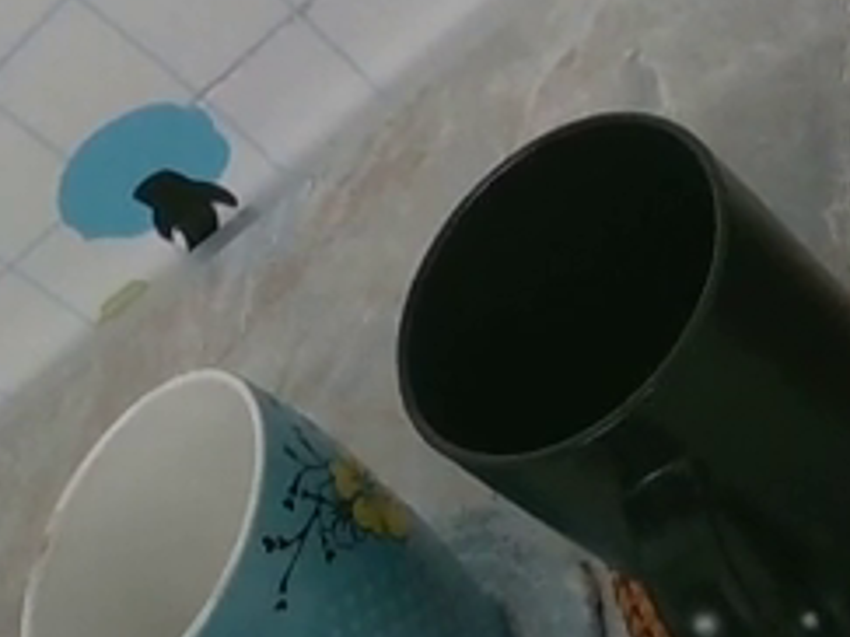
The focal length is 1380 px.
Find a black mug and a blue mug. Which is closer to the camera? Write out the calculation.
Black mug: pixel (676, 379), depth ≈ 23.8 cm
Blue mug: pixel (243, 607), depth ≈ 27.7 cm
Comparison: 23.8 < 27.7
Closer to the camera: black mug
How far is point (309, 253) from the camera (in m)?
0.539
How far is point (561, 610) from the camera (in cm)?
34.9
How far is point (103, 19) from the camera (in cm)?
57.2
